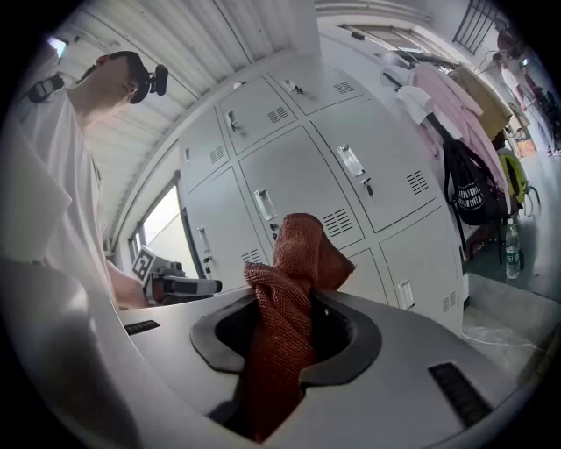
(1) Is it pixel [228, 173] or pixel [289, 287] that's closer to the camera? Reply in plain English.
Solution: pixel [289, 287]
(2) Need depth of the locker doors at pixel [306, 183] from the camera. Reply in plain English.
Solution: Its depth is about 359 mm.
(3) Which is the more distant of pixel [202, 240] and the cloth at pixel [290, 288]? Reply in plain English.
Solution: I'd go with pixel [202, 240].
